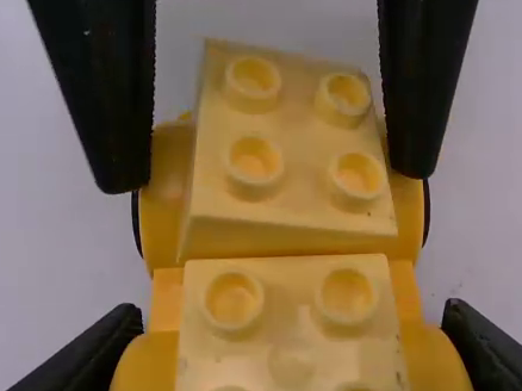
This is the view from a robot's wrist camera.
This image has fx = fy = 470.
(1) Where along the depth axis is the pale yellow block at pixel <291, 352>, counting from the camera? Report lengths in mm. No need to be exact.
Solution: The pale yellow block at pixel <291, 352> has a depth from the camera of 65 mm.
